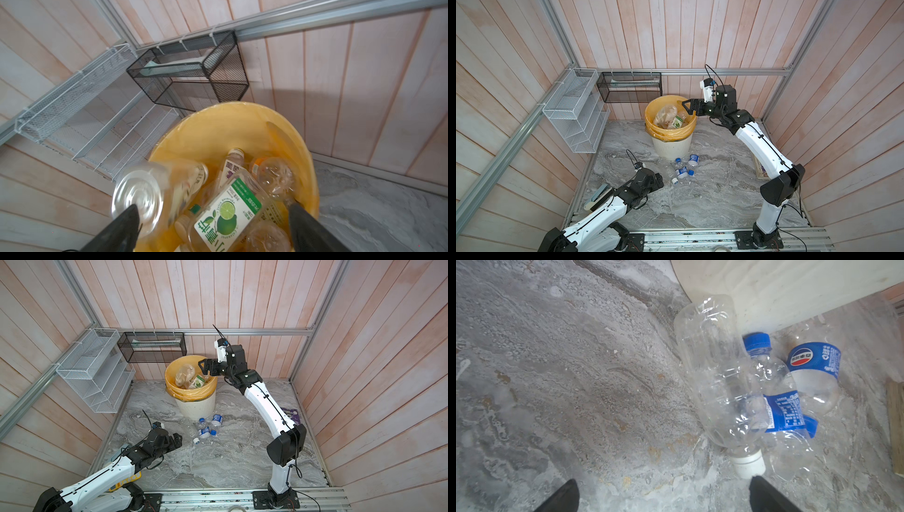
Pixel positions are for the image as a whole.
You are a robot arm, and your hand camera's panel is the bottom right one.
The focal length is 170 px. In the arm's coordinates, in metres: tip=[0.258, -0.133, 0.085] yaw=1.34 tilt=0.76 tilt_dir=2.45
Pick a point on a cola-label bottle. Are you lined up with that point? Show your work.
Cola-label bottle: pixel (813, 373)
Where the gripper would land if lowered vertically: (630, 462)
Offset right in the picture: about 0.218 m
Offset up in the picture: about 0.091 m
Picture right, in the arm's axes = (cos(yaw), sin(yaw)) = (cos(1.34), sin(1.34)) = (0.229, 0.973)
Picture up, in the arm's axes = (-sin(yaw), cos(yaw)) = (-0.973, 0.229)
Move = offset right * picture right + offset up * picture up = 0.218 * (0.229, 0.973) + 0.091 * (-0.973, 0.229) = (-0.039, 0.233) m
Target = tip + move = (0.258, -0.133) + (-0.039, 0.233) = (0.219, 0.100) m
Distance to move = sqrt((-0.039)^2 + 0.233^2) = 0.236 m
Lined up (within 0.02 m)? 0.236 >= 0.02, so no
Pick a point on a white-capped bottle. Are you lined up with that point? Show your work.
White-capped bottle: pixel (716, 378)
Where the gripper would land if lowered vertically: (630, 462)
Offset right in the picture: about 0.064 m
Offset up in the picture: about 0.069 m
Picture right, in the arm's axes = (cos(yaw), sin(yaw)) = (cos(1.34), sin(1.34)) = (0.229, 0.973)
Picture up, in the arm's axes = (-sin(yaw), cos(yaw)) = (-0.973, 0.229)
Move = offset right * picture right + offset up * picture up = 0.064 * (0.229, 0.973) + 0.069 * (-0.973, 0.229) = (-0.052, 0.078) m
Target = tip + move = (0.258, -0.133) + (-0.052, 0.078) = (0.206, -0.055) m
Distance to move = sqrt((-0.052)^2 + 0.078^2) = 0.094 m
Lined up (within 0.02 m)? 0.094 >= 0.02, so no
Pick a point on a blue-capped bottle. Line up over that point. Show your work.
Blue-capped bottle: pixel (778, 400)
Where the gripper would land if lowered vertically: (630, 462)
Offset right in the picture: about 0.160 m
Offset up in the picture: about 0.057 m
Picture right, in the arm's axes = (cos(yaw), sin(yaw)) = (cos(1.34), sin(1.34)) = (0.229, 0.973)
Picture up, in the arm's axes = (-sin(yaw), cos(yaw)) = (-0.973, 0.229)
Move = offset right * picture right + offset up * picture up = 0.160 * (0.229, 0.973) + 0.057 * (-0.973, 0.229) = (-0.019, 0.169) m
Target = tip + move = (0.258, -0.133) + (-0.019, 0.169) = (0.239, 0.036) m
Distance to move = sqrt((-0.019)^2 + 0.169^2) = 0.170 m
Already lined up (within 0.02 m)? 0.170 >= 0.02, so no
